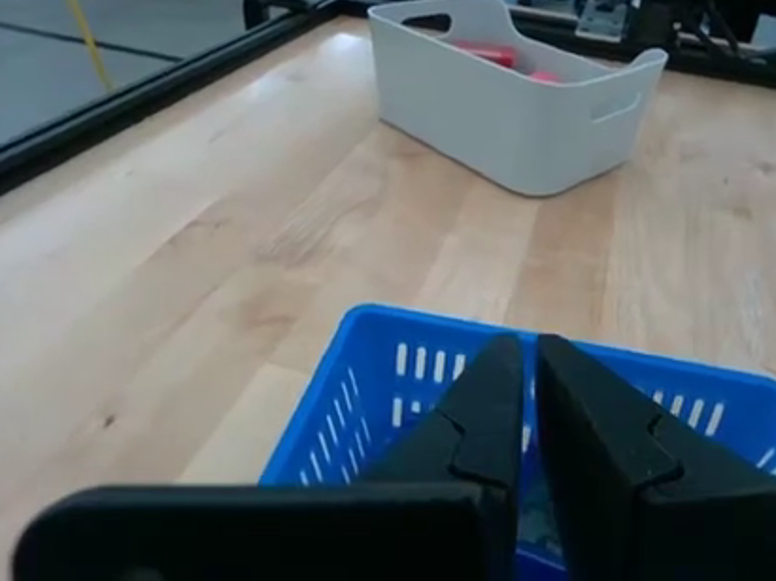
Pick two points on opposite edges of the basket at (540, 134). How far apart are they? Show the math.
Actual size ≈ 20.0 cm
Edges: (374, 52), (635, 136)
Apparent size = √((635 - 374)² + (136 - 52)²) = 274 px
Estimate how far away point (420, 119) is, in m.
0.450
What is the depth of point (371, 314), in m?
0.219
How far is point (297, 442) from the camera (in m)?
0.174
